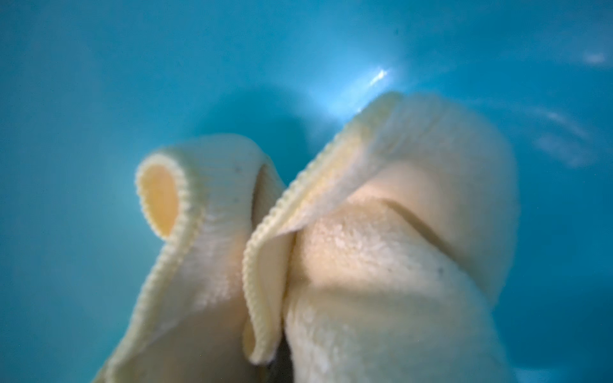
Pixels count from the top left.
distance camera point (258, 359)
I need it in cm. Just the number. 7.0
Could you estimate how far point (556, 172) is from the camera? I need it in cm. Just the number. 7.7
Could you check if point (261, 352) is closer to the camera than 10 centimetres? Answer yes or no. yes
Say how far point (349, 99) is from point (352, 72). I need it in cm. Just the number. 0.9
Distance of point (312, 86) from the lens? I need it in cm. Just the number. 7.9
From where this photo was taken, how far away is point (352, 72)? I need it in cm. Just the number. 7.8
